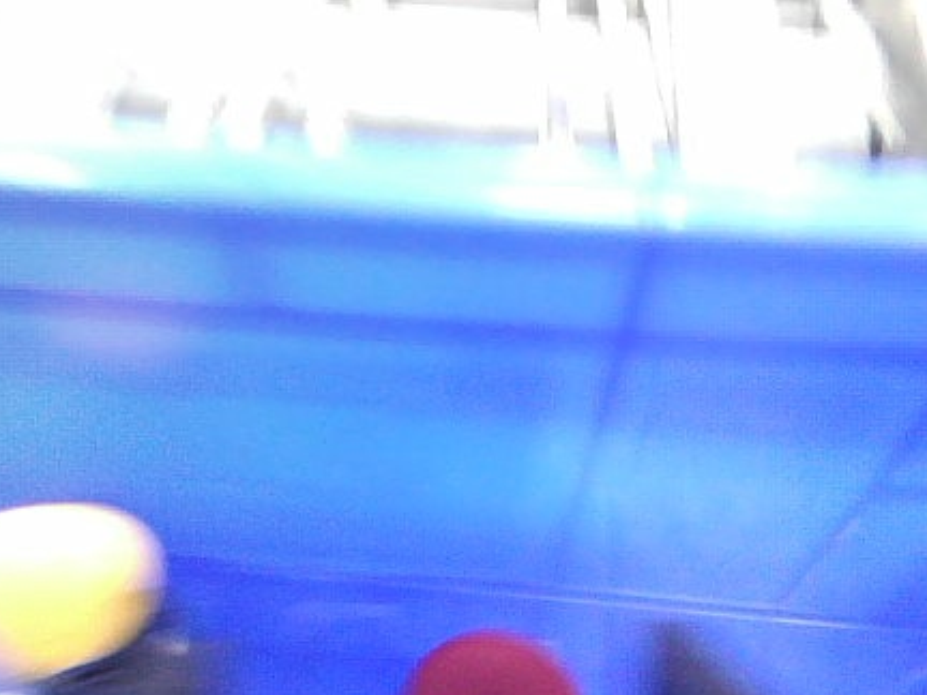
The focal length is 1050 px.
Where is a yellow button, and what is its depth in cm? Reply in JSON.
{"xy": [41, 588], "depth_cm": 22.7}
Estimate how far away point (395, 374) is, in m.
0.204
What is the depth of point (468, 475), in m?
0.234
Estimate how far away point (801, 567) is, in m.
0.254
